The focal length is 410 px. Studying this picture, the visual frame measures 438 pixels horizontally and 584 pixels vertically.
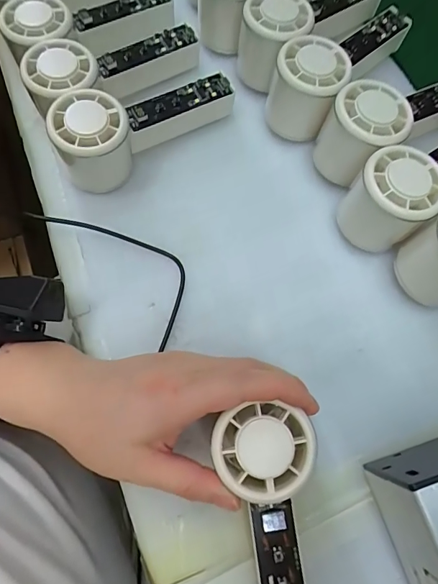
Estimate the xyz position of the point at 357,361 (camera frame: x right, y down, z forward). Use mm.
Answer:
(99, 50, 294)

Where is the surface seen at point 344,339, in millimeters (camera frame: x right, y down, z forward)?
(91, 35, 297)

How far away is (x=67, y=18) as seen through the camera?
33.0 centimetres

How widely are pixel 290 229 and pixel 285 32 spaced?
0.151m

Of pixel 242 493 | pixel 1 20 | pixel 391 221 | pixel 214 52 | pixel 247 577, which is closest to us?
pixel 242 493

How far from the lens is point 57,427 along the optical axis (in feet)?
0.766

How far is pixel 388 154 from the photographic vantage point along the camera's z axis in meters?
0.279

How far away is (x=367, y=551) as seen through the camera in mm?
257

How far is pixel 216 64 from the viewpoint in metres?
0.390

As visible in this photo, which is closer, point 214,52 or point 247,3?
point 247,3

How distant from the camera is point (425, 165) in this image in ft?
0.908

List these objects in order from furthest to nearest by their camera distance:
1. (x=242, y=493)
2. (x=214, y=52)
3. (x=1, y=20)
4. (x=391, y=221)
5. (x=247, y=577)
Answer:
(x=214, y=52)
(x=1, y=20)
(x=391, y=221)
(x=247, y=577)
(x=242, y=493)

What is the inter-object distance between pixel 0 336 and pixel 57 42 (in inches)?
9.07

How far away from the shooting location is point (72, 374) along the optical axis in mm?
244

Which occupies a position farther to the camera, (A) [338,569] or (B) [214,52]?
(B) [214,52]

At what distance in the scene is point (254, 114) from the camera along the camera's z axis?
0.352 meters

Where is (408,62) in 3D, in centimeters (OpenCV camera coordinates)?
(25.3, -30.7, 54.4)

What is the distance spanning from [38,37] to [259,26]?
0.171 m

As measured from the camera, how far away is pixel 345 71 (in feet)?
0.998

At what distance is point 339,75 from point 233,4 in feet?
0.387

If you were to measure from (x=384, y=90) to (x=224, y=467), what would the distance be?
0.922 feet

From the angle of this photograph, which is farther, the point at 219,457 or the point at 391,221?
the point at 391,221

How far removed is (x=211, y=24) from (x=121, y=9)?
3.03 inches
